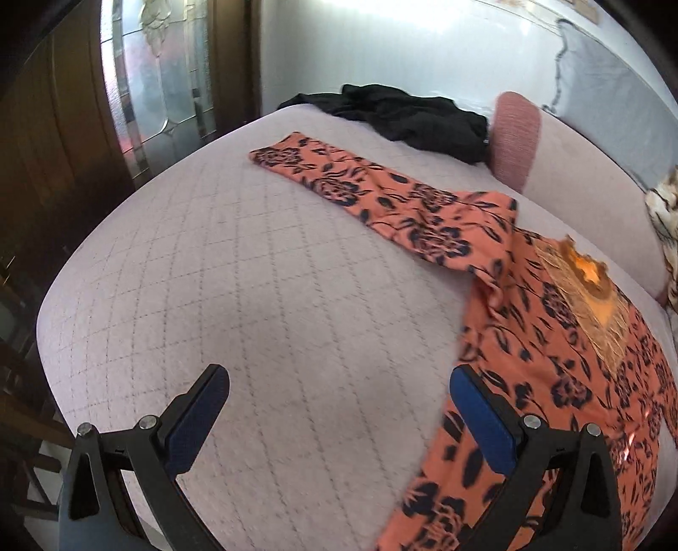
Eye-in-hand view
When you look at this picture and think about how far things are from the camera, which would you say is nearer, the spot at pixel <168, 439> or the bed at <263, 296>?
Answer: the spot at pixel <168, 439>
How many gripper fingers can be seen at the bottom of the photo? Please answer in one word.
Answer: Two
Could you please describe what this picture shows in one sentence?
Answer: An orange garment with a dark floral pattern is spread out on a pale quilted surface like a bed, with a crumpled black cloth and cushions behind it and two gripper fingers in the foreground.
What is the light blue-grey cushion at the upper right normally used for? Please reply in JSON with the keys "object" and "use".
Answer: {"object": "cushion", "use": "supporting the head or back comfortably while resting"}
